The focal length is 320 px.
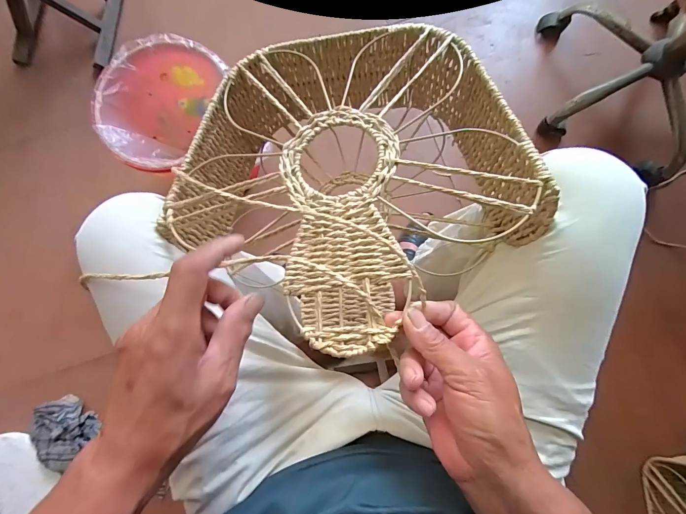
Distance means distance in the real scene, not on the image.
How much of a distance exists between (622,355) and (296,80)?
89.9cm

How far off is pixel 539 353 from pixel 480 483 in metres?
0.136

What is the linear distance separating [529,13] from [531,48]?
10.6 cm

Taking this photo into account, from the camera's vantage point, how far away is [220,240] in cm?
23.8

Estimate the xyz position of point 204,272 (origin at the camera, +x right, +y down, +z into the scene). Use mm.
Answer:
(-95, 11, 221)

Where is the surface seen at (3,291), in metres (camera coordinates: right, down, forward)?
(-0.825, 0.085, 0.782)

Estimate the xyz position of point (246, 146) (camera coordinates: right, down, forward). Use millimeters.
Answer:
(-133, -153, 446)

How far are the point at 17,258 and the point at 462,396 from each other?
1044 millimetres

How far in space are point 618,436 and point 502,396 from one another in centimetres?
80.7

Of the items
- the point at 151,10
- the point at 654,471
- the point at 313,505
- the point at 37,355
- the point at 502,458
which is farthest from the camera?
the point at 151,10

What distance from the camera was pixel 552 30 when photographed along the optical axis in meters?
0.810

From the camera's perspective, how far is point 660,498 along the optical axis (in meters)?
0.665

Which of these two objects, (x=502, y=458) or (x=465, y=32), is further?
(x=465, y=32)

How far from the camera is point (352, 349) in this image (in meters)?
0.267

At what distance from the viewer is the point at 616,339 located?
75.0 centimetres

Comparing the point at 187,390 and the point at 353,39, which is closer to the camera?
the point at 187,390

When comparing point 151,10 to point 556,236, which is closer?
point 556,236

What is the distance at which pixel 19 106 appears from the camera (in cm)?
76.8

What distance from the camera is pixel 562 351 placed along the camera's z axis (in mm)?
299

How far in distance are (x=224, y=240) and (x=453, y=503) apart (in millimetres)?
272

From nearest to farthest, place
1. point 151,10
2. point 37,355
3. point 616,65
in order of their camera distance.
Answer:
1. point 616,65
2. point 37,355
3. point 151,10

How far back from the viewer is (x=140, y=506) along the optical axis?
0.204 m

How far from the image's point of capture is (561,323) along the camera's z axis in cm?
29.7
